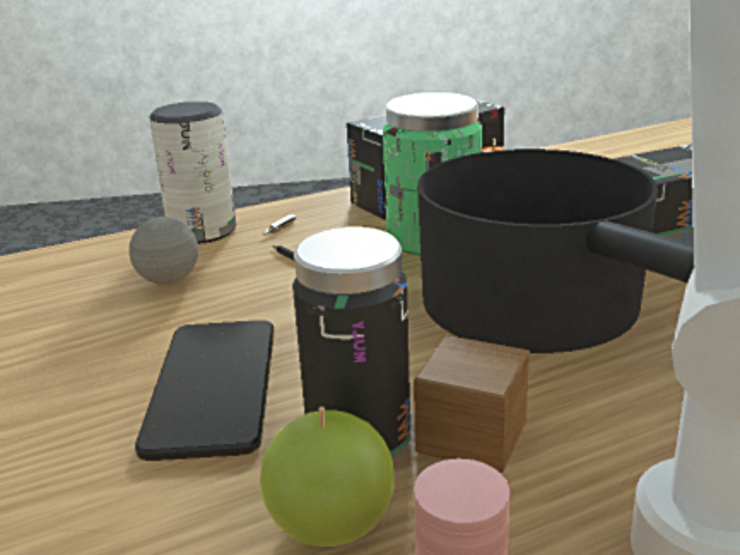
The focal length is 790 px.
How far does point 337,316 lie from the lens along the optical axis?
396 millimetres

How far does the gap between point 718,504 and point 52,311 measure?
50.5cm

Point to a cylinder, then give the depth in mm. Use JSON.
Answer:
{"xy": [462, 542], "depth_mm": 324}

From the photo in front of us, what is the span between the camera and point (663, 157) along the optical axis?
0.694 m

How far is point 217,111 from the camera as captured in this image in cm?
71.6

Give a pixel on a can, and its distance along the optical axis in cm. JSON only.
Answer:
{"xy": [193, 168], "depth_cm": 71.3}

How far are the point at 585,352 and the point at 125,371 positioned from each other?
31.6cm

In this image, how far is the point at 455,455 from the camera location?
44.2 centimetres

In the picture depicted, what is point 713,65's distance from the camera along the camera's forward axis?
27.3 centimetres

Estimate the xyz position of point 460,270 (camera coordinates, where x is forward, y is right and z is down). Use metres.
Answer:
(0.544, 0.061, -0.005)

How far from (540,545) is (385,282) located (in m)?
0.148

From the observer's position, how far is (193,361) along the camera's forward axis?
54.0 cm

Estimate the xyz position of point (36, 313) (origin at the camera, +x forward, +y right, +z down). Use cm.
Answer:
(63.3, -26.7, 2.9)

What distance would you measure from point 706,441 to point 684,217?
0.370m

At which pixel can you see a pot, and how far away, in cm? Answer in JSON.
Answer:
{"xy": [546, 263], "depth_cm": 51.5}

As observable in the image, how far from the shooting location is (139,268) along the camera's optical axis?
0.647 meters

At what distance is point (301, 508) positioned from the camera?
36.2 centimetres

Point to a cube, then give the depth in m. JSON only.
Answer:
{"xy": [470, 402], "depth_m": 0.423}
